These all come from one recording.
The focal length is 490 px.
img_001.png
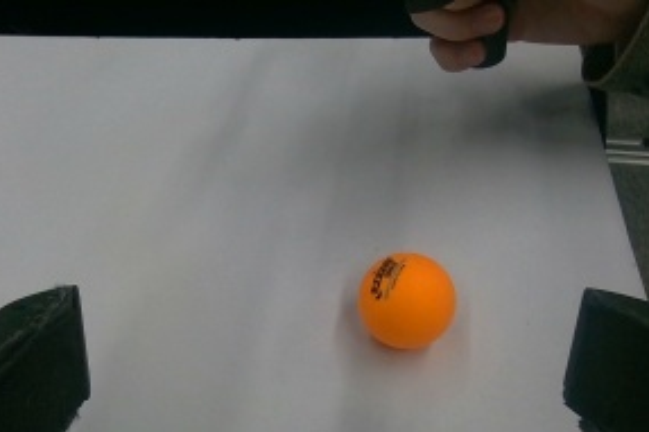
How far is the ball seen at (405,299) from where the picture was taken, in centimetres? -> Its depth is about 19.2 centimeters.
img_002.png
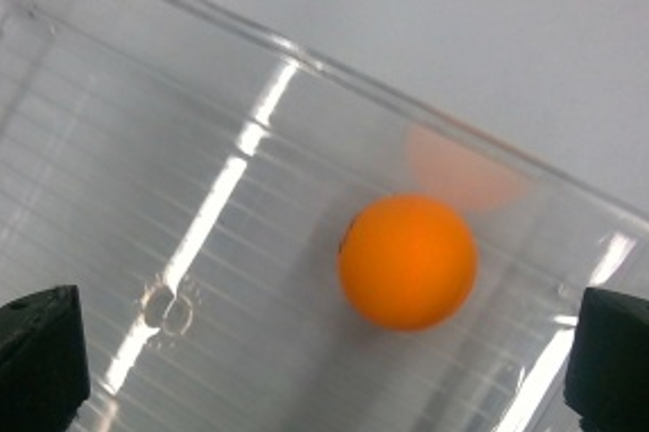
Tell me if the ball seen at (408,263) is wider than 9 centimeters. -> No
